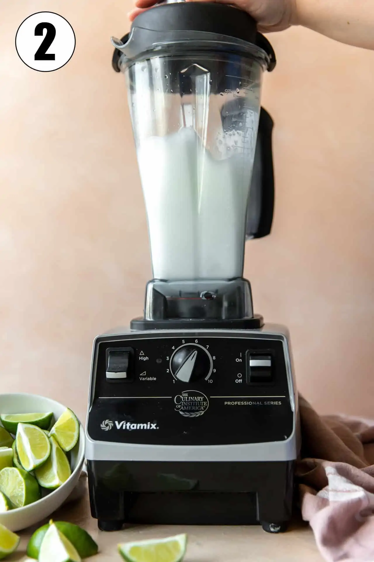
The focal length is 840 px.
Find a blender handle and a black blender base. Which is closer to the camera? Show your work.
Blender handle: at (261, 182), depth ≈ 92.7 cm
Black blender base: at (190, 499), depth ≈ 75.5 cm
Compare the depths: 75.5 < 92.7
Answer: black blender base
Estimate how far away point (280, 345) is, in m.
0.77
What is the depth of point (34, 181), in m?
1.10
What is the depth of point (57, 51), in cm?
110.8
